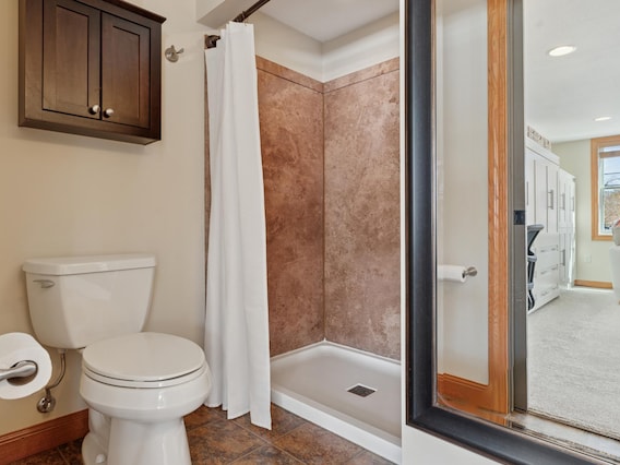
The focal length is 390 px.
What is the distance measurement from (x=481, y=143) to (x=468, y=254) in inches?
16.9

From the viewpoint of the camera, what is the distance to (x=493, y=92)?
1.50 m

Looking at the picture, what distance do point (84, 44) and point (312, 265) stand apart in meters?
1.89

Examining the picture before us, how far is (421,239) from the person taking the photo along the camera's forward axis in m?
1.41

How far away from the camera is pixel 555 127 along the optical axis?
132cm

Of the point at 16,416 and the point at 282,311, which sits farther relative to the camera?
the point at 282,311

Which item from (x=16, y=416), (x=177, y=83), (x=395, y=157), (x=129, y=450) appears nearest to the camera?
(x=129, y=450)

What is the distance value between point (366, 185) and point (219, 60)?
121cm

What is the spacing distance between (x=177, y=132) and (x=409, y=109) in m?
1.28

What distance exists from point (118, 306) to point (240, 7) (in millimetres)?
1621

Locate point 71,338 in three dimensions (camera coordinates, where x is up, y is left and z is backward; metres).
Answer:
(-0.42, 0.95, -1.52)

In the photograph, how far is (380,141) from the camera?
2589mm

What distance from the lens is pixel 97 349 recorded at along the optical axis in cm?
143

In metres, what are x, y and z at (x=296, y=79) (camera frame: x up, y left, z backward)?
(1.07, 0.10, -2.73)

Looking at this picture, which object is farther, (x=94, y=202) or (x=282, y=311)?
(x=282, y=311)

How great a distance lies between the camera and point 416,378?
56.0 inches

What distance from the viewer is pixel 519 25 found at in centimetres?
139

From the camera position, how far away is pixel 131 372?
4.11ft

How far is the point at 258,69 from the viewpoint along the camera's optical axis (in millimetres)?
2494

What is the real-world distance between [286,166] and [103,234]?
1.26 metres

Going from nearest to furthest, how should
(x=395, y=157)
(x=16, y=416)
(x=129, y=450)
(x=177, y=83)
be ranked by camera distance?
(x=129, y=450) → (x=16, y=416) → (x=177, y=83) → (x=395, y=157)

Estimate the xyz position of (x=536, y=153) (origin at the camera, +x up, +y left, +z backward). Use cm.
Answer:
(27, -77, -136)

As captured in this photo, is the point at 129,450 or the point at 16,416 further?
the point at 16,416
